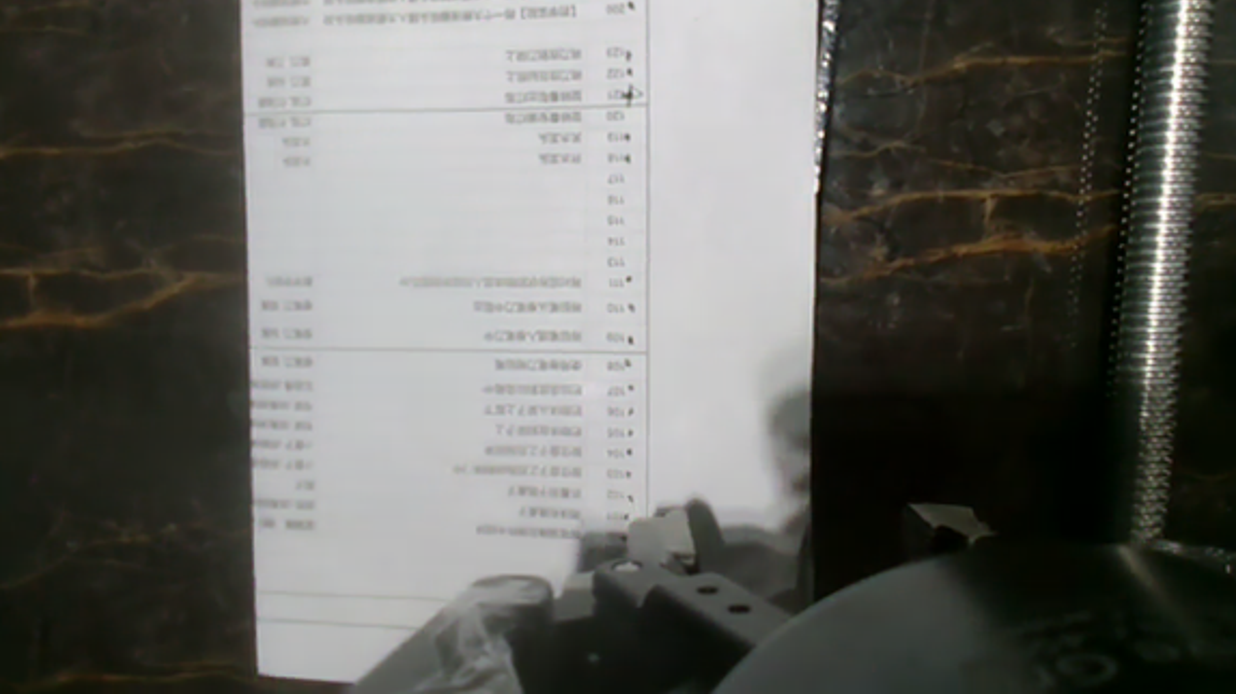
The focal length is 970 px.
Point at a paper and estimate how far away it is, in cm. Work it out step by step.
Position in the image: (530, 78)
Opposite edges: (250, 299), (810, 299)
Size in the image = 810 − 250 = 560 px
True size ≈ 14.7 cm
Depth = focal length × true size / size in the image = 970 × 14.7 / 560 = 25.5 cm
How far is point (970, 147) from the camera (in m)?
0.245
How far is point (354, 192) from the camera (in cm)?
25.6
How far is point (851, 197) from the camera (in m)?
0.249
